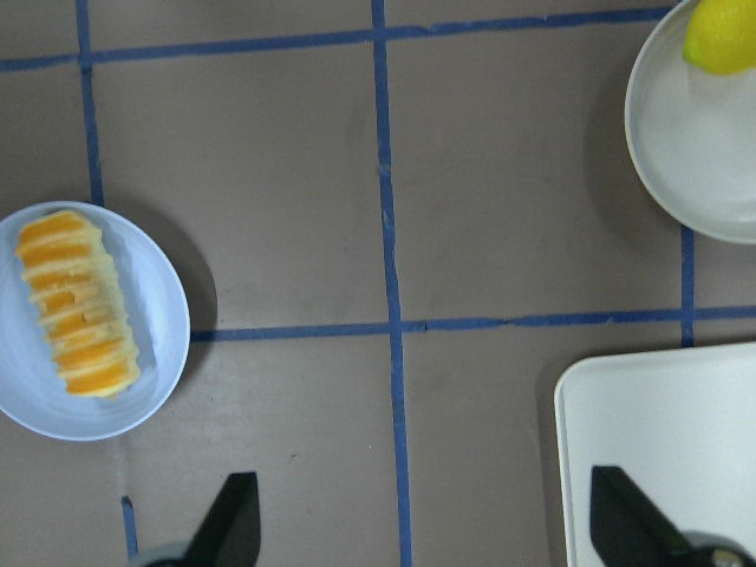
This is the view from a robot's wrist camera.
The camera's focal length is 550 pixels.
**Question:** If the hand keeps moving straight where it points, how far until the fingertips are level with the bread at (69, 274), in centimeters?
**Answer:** 27 cm

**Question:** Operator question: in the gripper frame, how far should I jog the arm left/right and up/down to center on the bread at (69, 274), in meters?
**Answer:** left by 0.26 m and up by 0.04 m

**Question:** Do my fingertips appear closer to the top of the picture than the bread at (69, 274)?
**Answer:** no

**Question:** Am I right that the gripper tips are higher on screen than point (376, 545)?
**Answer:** yes

